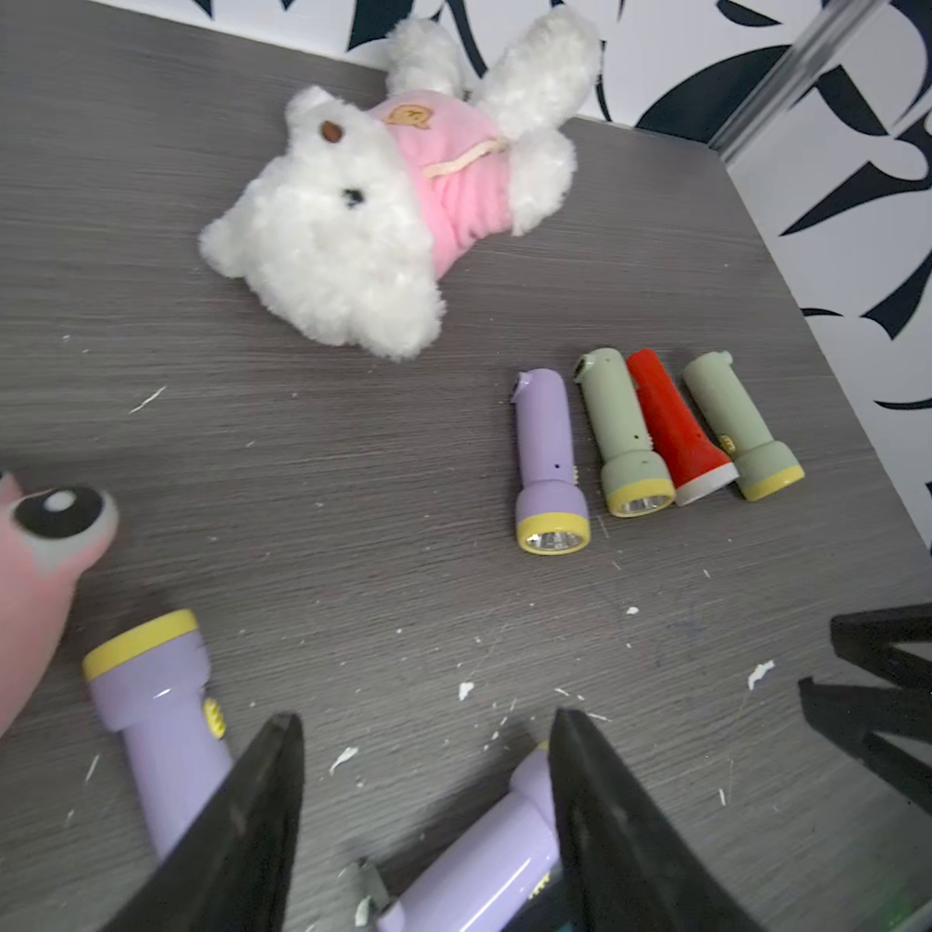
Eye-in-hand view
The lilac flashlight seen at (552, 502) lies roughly 0.239 metres from the fingertips.
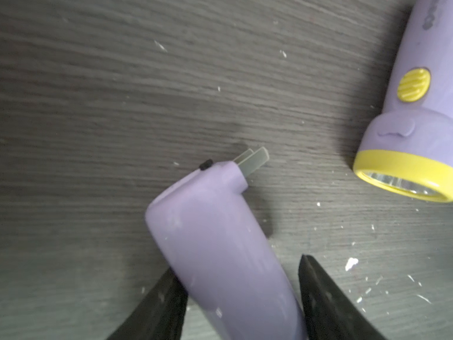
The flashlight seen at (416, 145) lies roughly 0.095 metres from the fingertips.
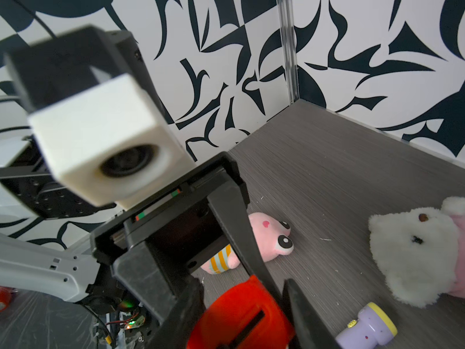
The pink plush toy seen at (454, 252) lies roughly 0.331 metres from the fingertips.
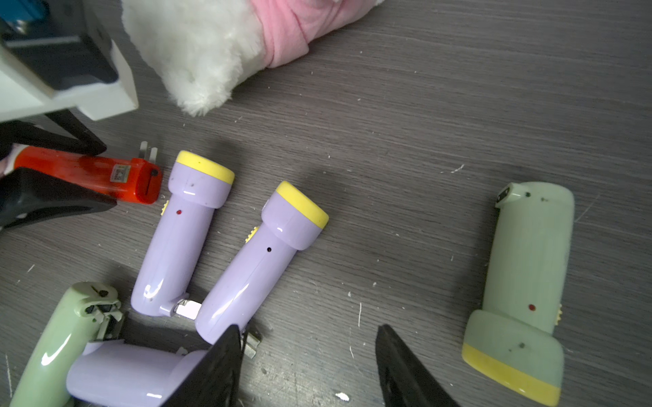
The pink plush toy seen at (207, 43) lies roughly 0.169 metres from the fingertips.
